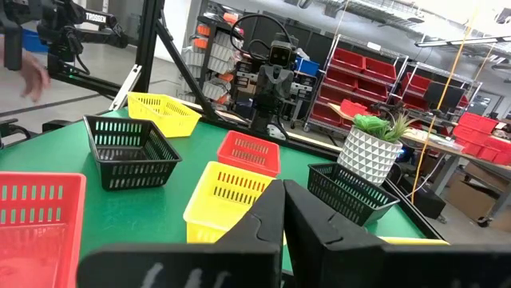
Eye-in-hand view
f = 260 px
- forward distance from fingertips along the gripper's axis to the red basket at column 245, row 152: 0.421m
- the black basket at column 120, row 135 along-axis offset from the fingertips: 0.326m
- the black basket at column 120, row 135 offset left or right of the jaws: 0.248m to the left
